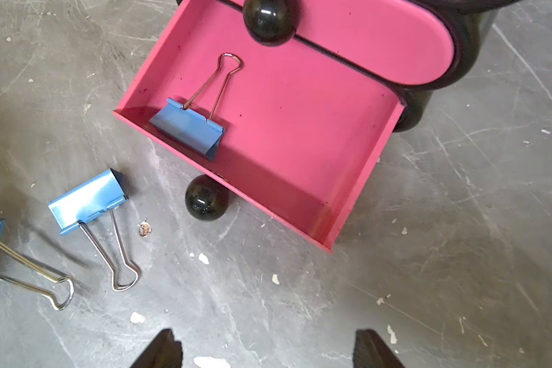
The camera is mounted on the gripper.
<question>Zoomed in at the bottom of this image and scrolling up, which of the black knob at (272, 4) or the blue binder clip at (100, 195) comes into view first?</question>
<answer>the blue binder clip</answer>
<question>If the black knob should be pushed away from the blue binder clip, do the fingers go on its left or right side in the camera image?</question>
<answer>left</answer>
<question>By the rule that equal-sized things look smaller with distance, which of two equal-sized objects at these positions would seem largest, the blue binder clip or the black knob?</question>
<answer>the black knob</answer>
<question>Sorting objects by depth in ascending order, with depth measured from the camera, which comes last, the blue binder clip or the black knob?</question>
<answer>the blue binder clip</answer>
<question>Suppose a toy car drives from the blue binder clip straight to the photo's left side. Does it have to cross the middle of the photo?</question>
<answer>no</answer>
